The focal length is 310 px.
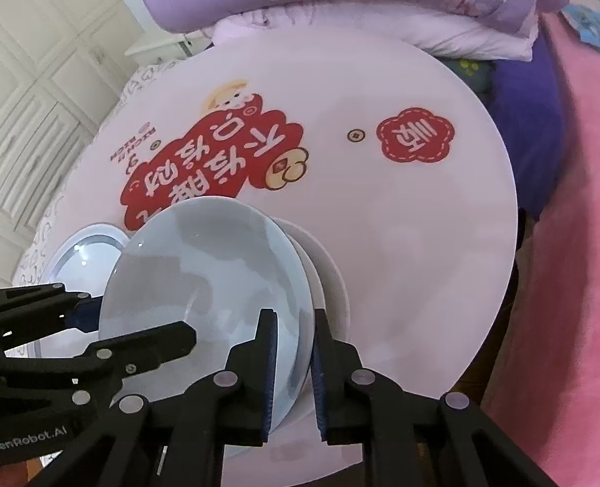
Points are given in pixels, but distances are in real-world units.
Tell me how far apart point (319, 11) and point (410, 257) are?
0.652m

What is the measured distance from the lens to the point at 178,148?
0.340m

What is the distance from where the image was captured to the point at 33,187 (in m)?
1.265

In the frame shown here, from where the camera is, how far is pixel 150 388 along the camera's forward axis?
14.5 centimetres

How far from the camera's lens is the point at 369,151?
0.862 feet

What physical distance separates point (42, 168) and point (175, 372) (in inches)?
74.51

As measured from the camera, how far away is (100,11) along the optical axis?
120.5cm

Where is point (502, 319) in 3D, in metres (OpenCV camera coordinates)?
(0.516, 0.193, 0.643)

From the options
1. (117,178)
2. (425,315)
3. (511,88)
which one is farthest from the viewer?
(511,88)

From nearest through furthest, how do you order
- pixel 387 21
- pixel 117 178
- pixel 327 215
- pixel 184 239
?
1. pixel 184 239
2. pixel 327 215
3. pixel 117 178
4. pixel 387 21

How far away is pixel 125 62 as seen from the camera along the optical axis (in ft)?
5.080

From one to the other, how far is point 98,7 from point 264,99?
77.91 inches

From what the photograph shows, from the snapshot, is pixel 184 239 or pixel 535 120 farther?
pixel 535 120

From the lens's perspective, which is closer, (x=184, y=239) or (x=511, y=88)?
(x=184, y=239)

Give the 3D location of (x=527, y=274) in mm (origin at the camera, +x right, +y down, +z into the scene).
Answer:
(488, 67, 523)

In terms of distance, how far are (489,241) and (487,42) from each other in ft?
1.706

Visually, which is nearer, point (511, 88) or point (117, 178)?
point (117, 178)

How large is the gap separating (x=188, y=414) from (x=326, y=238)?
7.47 inches

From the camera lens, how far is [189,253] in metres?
0.163

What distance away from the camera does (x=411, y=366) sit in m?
0.183

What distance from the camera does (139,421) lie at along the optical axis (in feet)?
0.188

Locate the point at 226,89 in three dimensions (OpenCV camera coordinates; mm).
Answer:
(-96, -206, 367)
